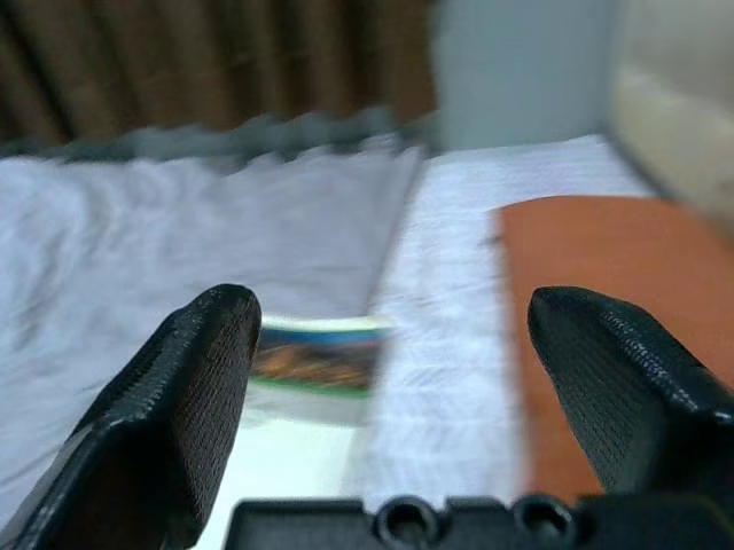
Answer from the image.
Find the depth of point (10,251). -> Roughly 835 mm from the viewpoint.
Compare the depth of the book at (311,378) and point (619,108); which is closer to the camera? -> The book at (311,378) sits closer.
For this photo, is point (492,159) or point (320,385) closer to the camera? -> point (320,385)
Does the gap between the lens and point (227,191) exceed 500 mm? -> Yes.
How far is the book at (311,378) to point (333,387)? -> Just about 27 mm.
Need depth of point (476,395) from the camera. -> It's about 439 mm away.
